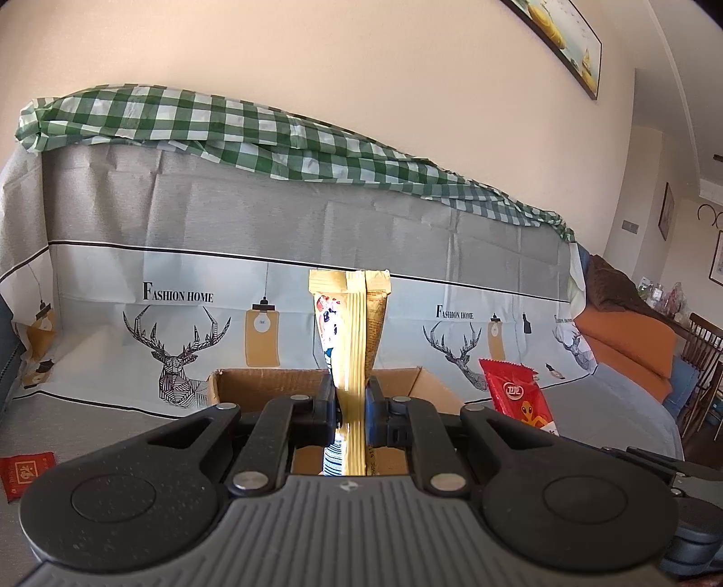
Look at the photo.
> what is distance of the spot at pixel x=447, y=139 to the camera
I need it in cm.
About 82.9cm.
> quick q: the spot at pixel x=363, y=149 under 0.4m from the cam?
No.
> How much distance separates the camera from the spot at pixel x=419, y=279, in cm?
About 74.7cm.
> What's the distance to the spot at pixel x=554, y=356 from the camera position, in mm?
About 959mm.
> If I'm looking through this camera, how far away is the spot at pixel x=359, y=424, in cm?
About 13.1cm.
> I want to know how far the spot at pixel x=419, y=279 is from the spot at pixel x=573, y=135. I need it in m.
About 1.153m.
